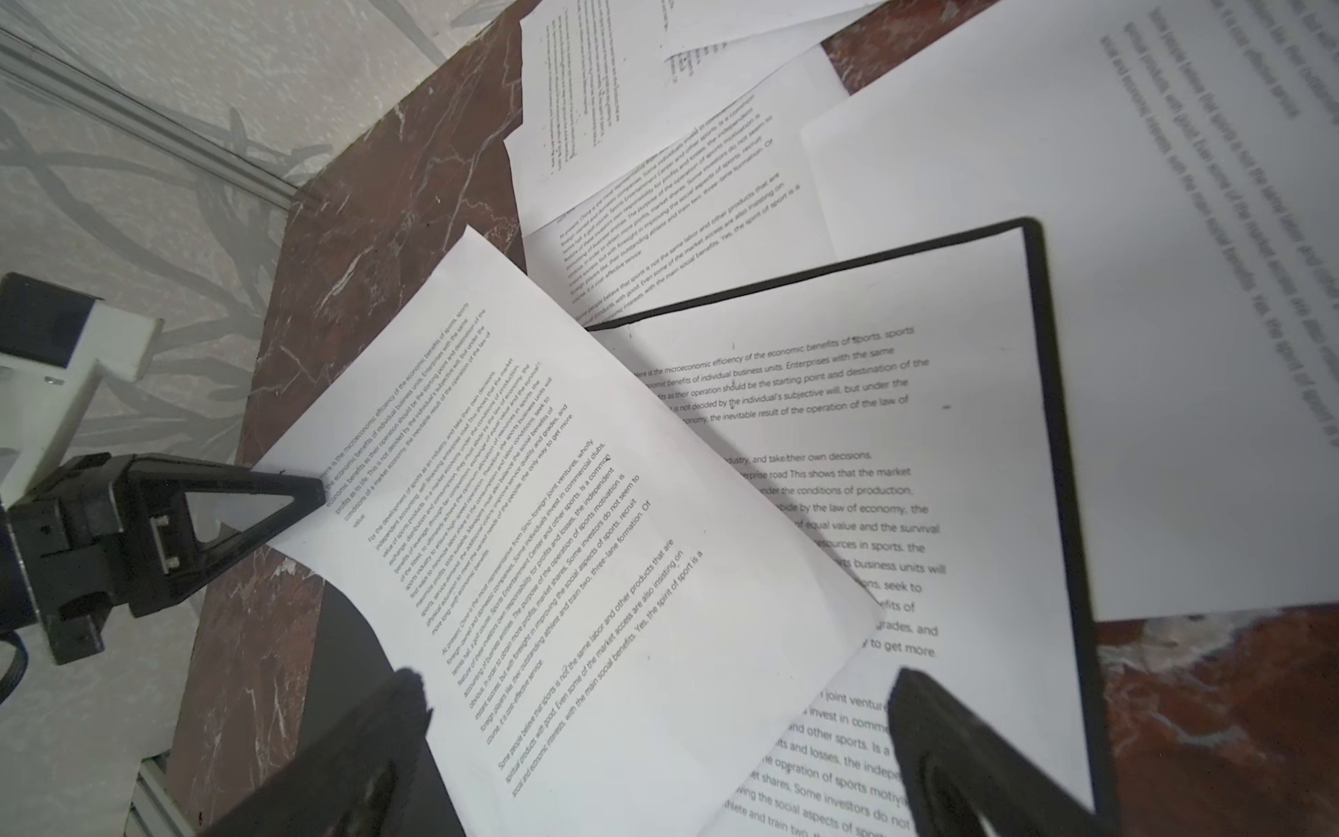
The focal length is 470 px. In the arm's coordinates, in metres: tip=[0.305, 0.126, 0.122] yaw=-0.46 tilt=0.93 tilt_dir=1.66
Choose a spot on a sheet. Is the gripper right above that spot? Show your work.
Sheet: pixel (708, 222)
Spot straight below the gripper: (809, 630)
Offset right in the picture ~ -0.034 m
Offset up in the picture ~ 0.185 m
Picture right, in the arm's axes = (cos(yaw), sin(yaw)) = (cos(-0.46), sin(-0.46)) = (0.896, -0.444)
Picture up, in the arm's axes = (-sin(yaw), cos(yaw)) = (0.444, 0.896)
Move = offset right * picture right + offset up * picture up = -0.034 * (0.896, -0.444) + 0.185 * (0.444, 0.896) = (0.052, 0.181) m
Goal = tip + move = (0.305, 0.126) + (0.052, 0.181) = (0.357, 0.307) m
Distance to move = sqrt(0.052**2 + 0.181**2) = 0.188 m
Lined up (within 0.02 m)? 0.188 >= 0.02, so no
